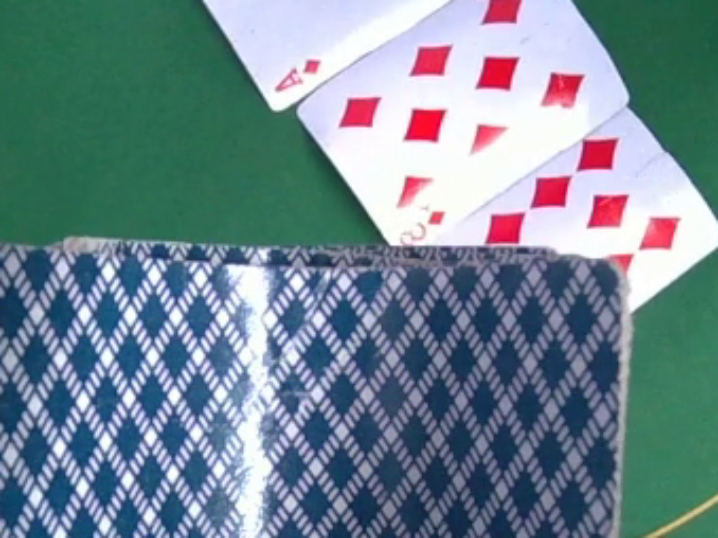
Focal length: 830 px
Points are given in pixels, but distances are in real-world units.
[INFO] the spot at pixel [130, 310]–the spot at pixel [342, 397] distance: 0.6 in
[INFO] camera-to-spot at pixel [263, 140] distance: 10.6 in
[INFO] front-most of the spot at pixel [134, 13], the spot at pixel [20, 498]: the spot at pixel [20, 498]
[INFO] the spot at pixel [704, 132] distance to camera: 10.7 in
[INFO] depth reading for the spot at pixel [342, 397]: 2.4 in
